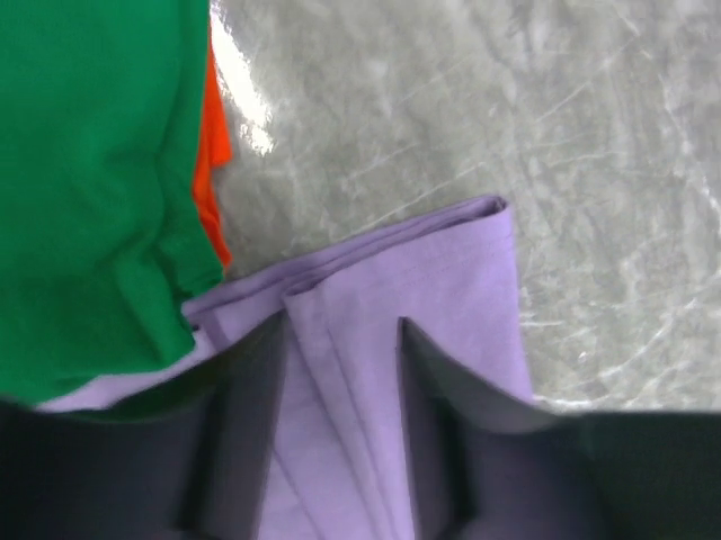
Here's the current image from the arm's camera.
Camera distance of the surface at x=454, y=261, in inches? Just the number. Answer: 8.4
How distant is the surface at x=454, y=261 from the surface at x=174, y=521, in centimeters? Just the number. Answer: 17.0
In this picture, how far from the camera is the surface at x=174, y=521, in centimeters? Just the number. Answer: 6.7
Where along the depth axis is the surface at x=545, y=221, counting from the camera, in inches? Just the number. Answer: 8.9
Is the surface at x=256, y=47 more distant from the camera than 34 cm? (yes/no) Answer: no
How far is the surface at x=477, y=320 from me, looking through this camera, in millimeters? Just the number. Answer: 230
